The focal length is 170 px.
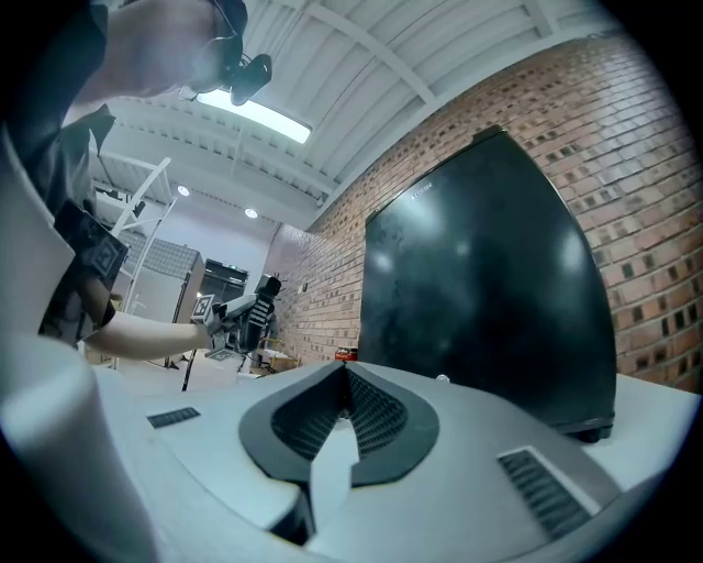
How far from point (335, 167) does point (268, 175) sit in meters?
0.982

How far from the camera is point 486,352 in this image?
0.513 feet

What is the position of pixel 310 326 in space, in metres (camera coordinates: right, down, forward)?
(-0.365, 0.416, 1.435)

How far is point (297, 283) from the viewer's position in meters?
2.079

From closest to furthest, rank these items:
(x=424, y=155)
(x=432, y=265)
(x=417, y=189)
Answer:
1. (x=432, y=265)
2. (x=417, y=189)
3. (x=424, y=155)

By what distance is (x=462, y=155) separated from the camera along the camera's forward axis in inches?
9.50

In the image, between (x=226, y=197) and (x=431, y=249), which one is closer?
(x=431, y=249)

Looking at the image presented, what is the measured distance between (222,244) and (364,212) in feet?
17.735

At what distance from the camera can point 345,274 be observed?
121.9 cm

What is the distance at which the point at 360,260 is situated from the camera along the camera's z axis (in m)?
1.124

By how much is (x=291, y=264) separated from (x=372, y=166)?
188.5cm

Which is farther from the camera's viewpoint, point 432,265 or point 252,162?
point 252,162

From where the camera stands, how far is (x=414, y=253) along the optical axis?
29.3 cm

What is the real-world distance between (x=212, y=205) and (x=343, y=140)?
5.436m

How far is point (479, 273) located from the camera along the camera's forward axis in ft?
0.624

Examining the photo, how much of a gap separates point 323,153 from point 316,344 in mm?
2120

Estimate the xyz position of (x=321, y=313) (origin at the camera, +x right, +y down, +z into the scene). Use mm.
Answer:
(-246, 284, 1346)

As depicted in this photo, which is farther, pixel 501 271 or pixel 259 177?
pixel 259 177

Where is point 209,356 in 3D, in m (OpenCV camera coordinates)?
(-0.307, 0.167, 0.275)

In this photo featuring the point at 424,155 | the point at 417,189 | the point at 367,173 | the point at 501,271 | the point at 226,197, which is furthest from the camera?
the point at 226,197

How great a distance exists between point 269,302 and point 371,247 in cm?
28.5

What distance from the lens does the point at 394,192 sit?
1.031 m

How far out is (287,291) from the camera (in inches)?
91.69
